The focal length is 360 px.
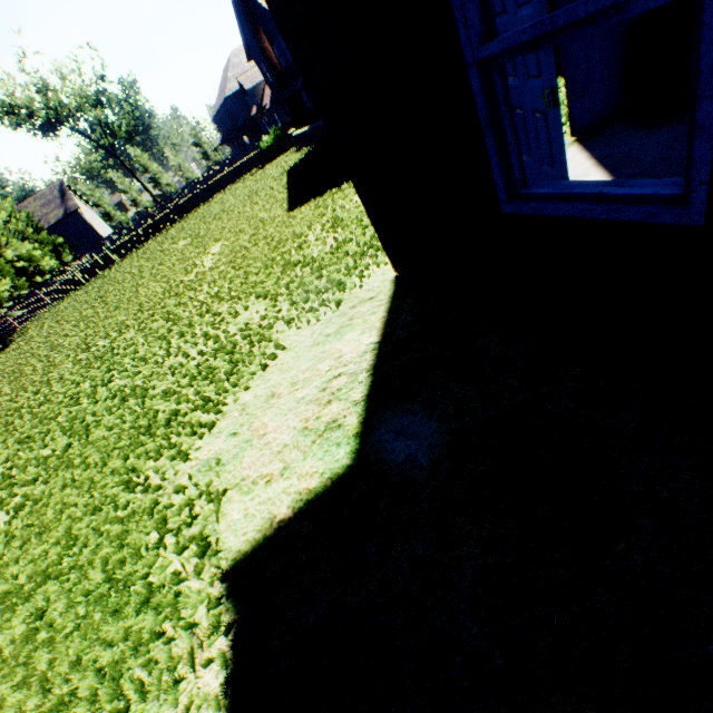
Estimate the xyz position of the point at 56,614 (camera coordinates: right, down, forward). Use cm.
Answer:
(-236, 203, 280)

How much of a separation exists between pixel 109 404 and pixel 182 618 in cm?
450

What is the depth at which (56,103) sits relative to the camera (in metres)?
43.7

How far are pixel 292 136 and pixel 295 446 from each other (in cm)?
2272

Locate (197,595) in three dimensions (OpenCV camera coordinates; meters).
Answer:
(-1.03, 1.54, 2.30)

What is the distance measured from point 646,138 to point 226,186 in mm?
26211

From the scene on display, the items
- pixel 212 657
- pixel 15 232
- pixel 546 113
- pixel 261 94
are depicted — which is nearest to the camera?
pixel 212 657

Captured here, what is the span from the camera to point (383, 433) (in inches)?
102

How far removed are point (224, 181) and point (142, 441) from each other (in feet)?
94.0

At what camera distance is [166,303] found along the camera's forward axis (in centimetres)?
870

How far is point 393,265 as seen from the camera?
436 cm

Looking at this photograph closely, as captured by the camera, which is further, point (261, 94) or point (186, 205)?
point (261, 94)

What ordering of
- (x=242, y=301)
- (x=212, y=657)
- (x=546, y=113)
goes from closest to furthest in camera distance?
1. (x=212, y=657)
2. (x=546, y=113)
3. (x=242, y=301)

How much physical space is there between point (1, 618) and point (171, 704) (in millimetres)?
2339

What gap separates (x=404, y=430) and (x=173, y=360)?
14.3 ft

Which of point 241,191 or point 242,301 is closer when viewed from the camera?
point 242,301

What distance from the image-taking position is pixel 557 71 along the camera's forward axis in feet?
23.5

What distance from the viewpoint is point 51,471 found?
4738mm

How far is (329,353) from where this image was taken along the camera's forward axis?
12.2ft

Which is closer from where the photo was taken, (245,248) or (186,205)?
(245,248)

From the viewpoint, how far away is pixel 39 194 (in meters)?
52.4

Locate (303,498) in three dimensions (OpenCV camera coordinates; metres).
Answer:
(-0.37, 1.00, 2.51)

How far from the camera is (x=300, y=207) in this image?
30.5ft
